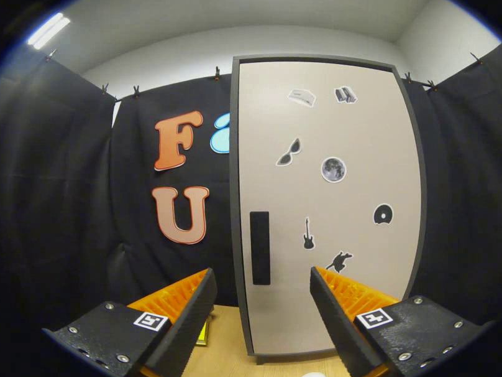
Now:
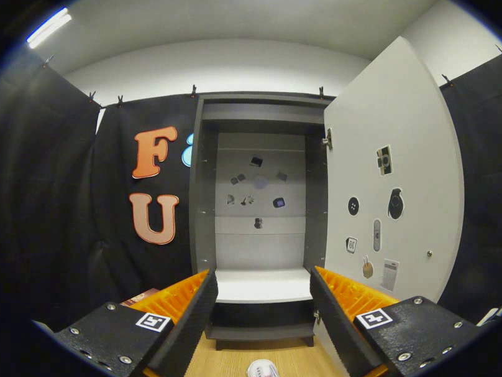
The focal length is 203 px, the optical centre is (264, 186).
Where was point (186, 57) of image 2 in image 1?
[204, 45]
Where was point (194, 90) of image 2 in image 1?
[218, 72]
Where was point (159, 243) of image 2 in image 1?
[188, 242]
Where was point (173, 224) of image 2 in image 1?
[203, 221]
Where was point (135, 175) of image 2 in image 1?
[157, 167]
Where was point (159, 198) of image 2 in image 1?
[187, 191]
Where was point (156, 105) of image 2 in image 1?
[176, 91]
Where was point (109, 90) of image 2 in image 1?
[124, 84]
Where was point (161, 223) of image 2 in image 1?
[189, 220]
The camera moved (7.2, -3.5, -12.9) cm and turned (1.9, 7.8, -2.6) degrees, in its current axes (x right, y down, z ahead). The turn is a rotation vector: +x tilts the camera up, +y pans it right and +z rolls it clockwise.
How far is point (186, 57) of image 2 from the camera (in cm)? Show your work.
Match in image 1: (204, 45)
Lens distortion: too large to triangulate
Depth by eye ≈ 135.2 cm
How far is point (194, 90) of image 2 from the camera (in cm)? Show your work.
Match in image 1: (218, 72)
Lens distortion: too large to triangulate
Depth by eye ≈ 103.6 cm
